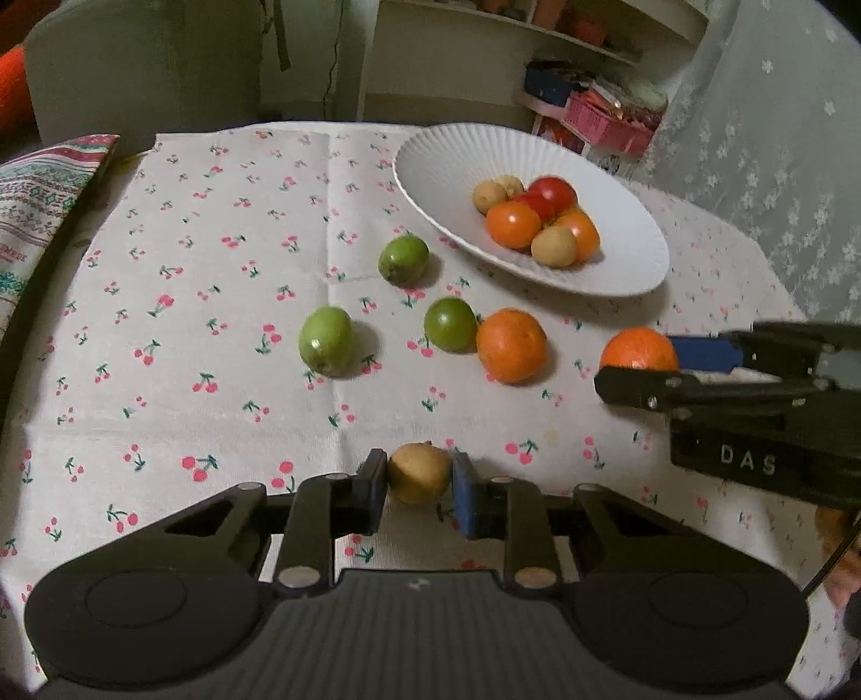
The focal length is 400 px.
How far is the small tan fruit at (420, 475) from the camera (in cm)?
15.2
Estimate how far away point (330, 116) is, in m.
0.916
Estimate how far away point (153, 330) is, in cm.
18.8
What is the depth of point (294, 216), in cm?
25.9
